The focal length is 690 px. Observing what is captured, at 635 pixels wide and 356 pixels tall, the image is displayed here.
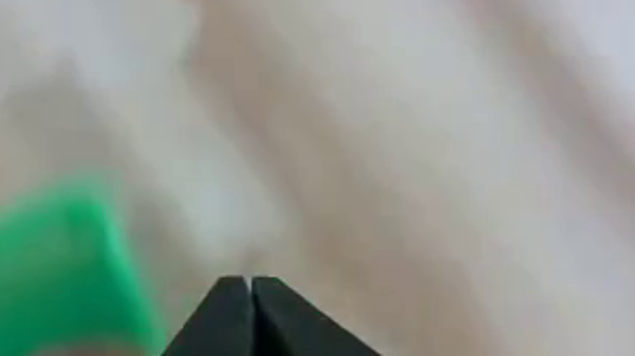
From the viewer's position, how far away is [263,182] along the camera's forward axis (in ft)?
0.72

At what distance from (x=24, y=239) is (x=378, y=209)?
115 millimetres

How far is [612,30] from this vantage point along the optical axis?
225mm

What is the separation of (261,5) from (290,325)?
152mm

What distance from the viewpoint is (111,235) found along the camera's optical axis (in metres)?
0.22

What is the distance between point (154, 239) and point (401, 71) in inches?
3.69

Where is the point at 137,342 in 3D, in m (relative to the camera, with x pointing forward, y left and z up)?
(0.214, 0.058, -0.053)

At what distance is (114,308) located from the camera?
216 mm

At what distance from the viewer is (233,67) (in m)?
0.22

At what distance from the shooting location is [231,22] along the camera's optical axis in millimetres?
219

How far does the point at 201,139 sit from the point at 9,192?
66mm

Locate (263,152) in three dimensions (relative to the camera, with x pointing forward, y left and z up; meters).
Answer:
(0.219, 0.018, 0.008)

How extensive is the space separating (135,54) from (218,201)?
54 millimetres

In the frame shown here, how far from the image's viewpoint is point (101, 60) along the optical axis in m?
0.22

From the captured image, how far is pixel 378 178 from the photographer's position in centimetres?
22.1

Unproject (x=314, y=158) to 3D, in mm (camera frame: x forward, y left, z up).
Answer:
(220, 2, 6)

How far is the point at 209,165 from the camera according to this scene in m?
0.22

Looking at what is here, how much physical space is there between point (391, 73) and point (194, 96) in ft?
0.20
